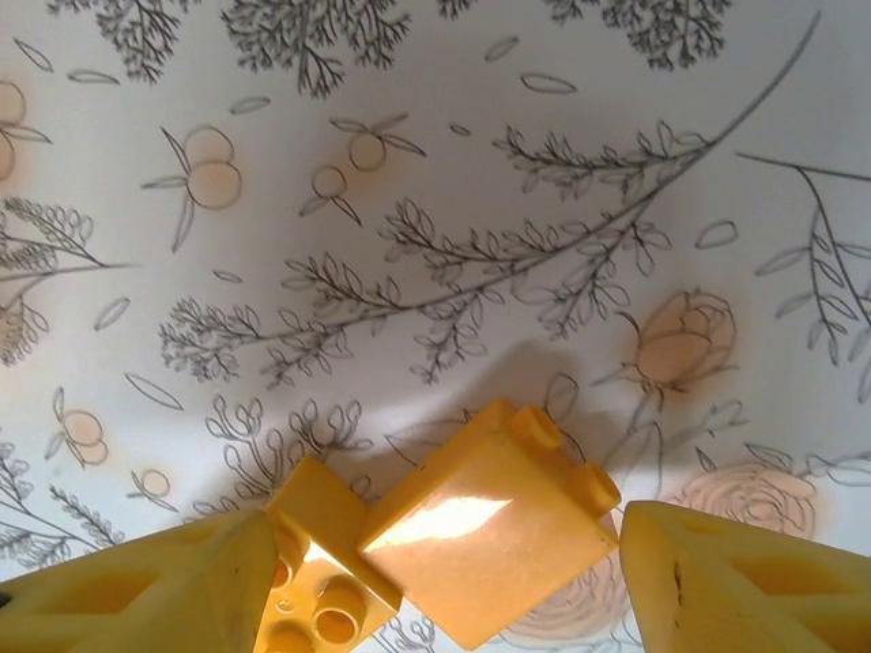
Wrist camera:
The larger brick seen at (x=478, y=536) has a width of 0.04 metres.
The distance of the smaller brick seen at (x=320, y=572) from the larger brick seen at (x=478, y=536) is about 0.03 metres.
